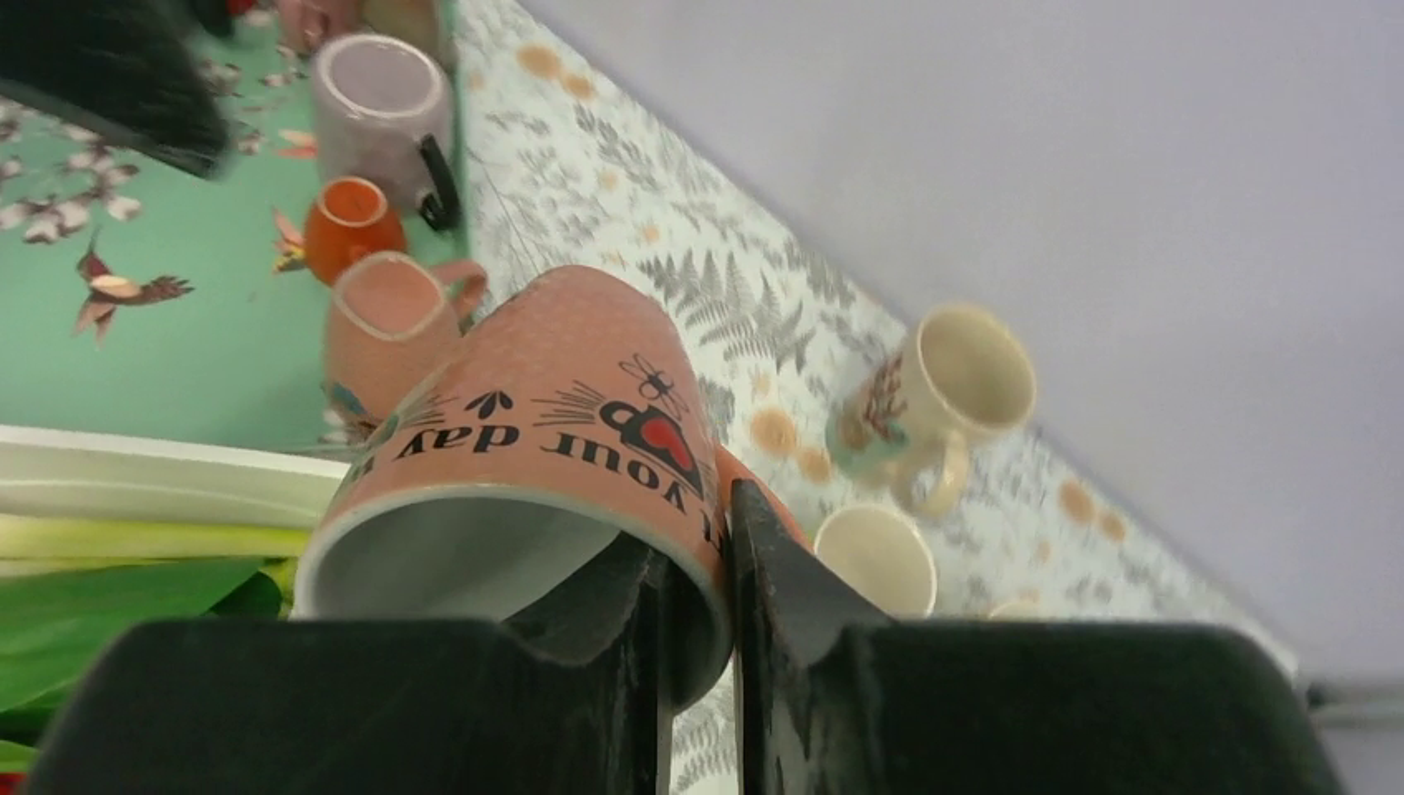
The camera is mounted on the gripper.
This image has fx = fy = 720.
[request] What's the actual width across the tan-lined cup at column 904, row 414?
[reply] 3.1 inches.
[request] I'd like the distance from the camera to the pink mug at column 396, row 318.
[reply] 14.5 inches.
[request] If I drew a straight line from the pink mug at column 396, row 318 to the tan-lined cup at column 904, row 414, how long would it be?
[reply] 12.1 inches.
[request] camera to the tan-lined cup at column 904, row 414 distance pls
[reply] 18.3 inches.
